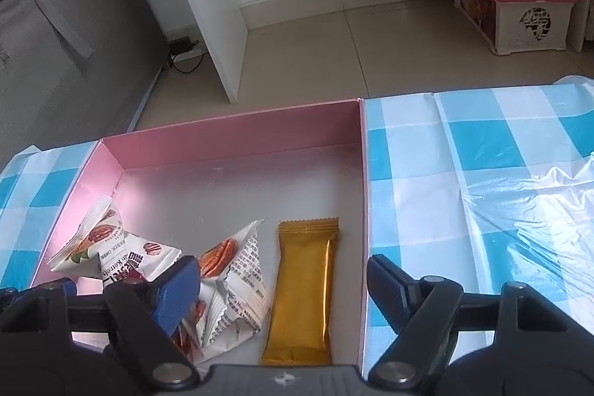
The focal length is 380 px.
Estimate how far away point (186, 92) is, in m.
1.048
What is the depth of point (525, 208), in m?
0.233
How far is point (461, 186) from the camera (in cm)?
26.0
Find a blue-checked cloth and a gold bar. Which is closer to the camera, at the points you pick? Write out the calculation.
Blue-checked cloth: at (515, 153), depth ≈ 26.7 cm
Gold bar: at (304, 285), depth ≈ 22.9 cm
Depths: 22.9 < 26.7
Closer: gold bar
